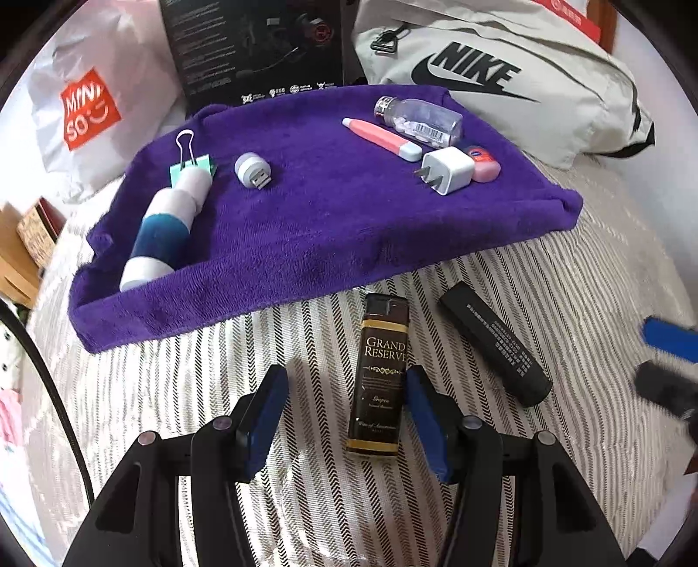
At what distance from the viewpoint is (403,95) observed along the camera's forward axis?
0.215 m

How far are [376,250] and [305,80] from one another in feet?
0.965

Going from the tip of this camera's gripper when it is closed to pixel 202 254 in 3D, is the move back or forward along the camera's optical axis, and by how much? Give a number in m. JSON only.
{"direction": "forward", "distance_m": 0.021}

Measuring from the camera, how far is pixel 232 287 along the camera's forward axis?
4.64 inches

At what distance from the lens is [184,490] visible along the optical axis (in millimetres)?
94

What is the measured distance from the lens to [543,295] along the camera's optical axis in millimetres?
138

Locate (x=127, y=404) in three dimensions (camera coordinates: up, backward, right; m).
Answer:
(-0.062, -0.113, -0.132)

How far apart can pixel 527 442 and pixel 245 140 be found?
0.297m

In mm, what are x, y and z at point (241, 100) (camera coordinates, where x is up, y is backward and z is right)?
(261, -253, -134)

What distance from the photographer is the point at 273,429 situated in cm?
9.1

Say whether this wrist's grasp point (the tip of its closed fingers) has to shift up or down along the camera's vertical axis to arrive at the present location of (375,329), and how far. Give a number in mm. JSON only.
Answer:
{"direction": "up", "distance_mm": 22}

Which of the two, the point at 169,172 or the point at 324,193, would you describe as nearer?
the point at 324,193

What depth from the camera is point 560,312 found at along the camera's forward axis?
0.434 feet

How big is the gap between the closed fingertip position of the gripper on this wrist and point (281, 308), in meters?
0.047

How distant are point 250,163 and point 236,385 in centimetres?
14.5

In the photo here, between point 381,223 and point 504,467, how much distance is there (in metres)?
0.107

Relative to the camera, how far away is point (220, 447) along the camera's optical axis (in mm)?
63

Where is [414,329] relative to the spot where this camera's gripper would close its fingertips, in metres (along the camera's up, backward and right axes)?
(0.022, -0.002, 0.035)

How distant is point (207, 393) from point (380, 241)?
114 mm

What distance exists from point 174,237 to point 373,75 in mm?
312

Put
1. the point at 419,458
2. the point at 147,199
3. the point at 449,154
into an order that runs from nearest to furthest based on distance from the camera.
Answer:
the point at 419,458, the point at 449,154, the point at 147,199

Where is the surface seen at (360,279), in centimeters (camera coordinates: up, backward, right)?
(1.2, -13.8, 0.8)

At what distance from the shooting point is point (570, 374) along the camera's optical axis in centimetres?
11.4

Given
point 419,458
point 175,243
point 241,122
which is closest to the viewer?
point 419,458

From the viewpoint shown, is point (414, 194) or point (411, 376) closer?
point (411, 376)

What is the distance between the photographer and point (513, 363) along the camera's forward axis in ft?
0.359
